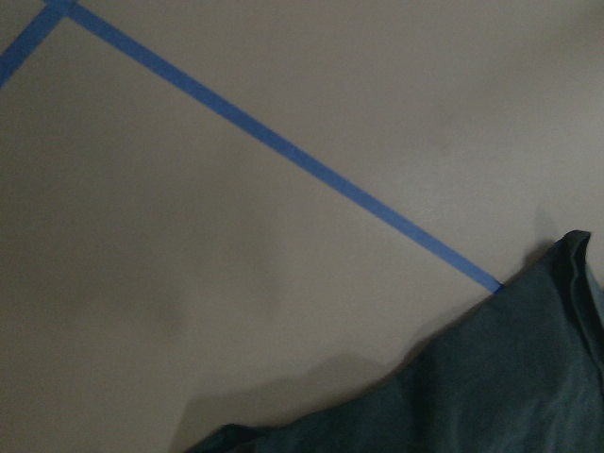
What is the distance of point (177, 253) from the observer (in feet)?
0.714

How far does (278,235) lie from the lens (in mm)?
235

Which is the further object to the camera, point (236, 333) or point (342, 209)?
point (342, 209)

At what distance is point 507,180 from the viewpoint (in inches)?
11.39

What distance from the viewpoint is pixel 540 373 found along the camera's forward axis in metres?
0.277

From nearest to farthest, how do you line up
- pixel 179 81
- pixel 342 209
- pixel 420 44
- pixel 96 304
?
pixel 96 304
pixel 179 81
pixel 342 209
pixel 420 44

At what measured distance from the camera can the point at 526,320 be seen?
0.924 feet

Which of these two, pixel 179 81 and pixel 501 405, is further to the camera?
pixel 501 405

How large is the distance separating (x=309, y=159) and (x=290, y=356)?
0.107m

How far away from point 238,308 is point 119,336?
0.057 m

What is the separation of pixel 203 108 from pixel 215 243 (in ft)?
0.235

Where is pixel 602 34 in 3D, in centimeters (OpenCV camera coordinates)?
(22.9, -14.9, 33.2)

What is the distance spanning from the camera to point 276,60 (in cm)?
24.6

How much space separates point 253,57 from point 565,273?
0.796 ft

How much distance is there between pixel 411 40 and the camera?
0.278 m

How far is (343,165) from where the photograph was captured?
0.251m

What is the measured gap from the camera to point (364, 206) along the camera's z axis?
0.833 ft

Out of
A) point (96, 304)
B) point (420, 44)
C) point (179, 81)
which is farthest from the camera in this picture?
point (420, 44)

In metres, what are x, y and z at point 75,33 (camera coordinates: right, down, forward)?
(-0.111, -0.096, 0.215)

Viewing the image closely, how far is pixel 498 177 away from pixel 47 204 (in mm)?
261

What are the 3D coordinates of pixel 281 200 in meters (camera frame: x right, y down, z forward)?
(-0.011, -0.015, 0.237)

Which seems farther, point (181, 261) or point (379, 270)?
point (379, 270)

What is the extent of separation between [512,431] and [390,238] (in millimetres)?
139
